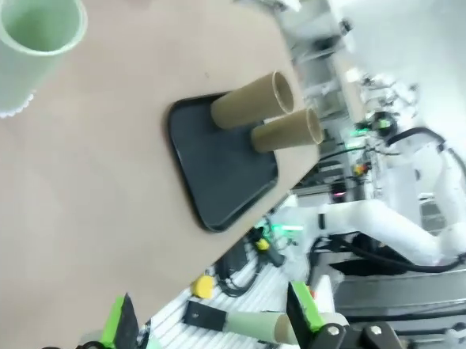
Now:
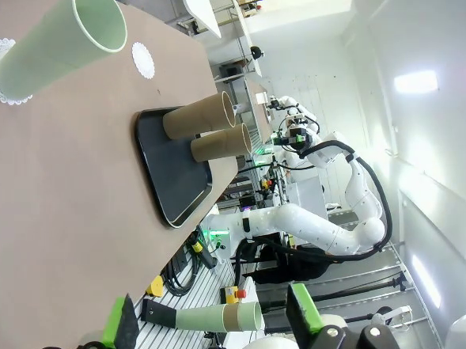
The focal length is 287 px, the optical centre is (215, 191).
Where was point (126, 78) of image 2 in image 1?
[158, 65]
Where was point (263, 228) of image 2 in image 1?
[340, 226]
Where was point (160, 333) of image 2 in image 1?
[204, 337]
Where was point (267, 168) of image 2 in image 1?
[361, 151]
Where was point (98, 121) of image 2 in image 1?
[116, 119]
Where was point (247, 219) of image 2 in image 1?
[323, 215]
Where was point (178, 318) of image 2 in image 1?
[228, 321]
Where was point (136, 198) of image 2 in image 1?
[166, 201]
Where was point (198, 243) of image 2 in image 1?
[263, 240]
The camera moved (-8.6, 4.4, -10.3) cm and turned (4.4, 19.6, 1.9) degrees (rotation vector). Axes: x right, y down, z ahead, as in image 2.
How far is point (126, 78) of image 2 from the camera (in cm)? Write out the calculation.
Same point in image 1: (158, 65)
Lens distortion: too large to triangulate
Estimated depth ≈ 53.6 cm
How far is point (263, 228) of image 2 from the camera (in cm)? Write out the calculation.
Same point in image 1: (340, 226)
Lens distortion: too large to triangulate
Estimated depth ≈ 110.6 cm
